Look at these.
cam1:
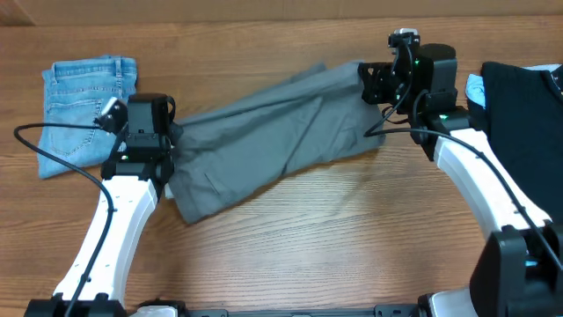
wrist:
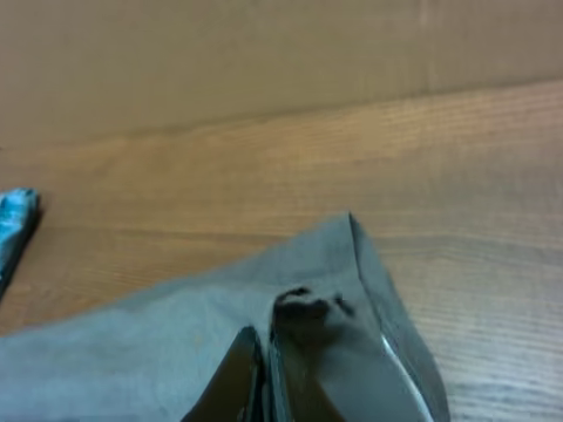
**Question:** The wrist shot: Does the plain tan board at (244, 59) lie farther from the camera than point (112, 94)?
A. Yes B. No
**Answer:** B.

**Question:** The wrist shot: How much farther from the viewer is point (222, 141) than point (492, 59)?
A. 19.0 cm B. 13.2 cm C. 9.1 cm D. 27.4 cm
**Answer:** B.

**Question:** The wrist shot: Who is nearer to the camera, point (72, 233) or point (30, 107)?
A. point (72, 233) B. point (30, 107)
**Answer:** A.

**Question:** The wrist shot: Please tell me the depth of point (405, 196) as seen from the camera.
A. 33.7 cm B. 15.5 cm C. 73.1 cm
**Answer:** A.

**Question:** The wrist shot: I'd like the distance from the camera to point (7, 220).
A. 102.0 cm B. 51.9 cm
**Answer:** B.

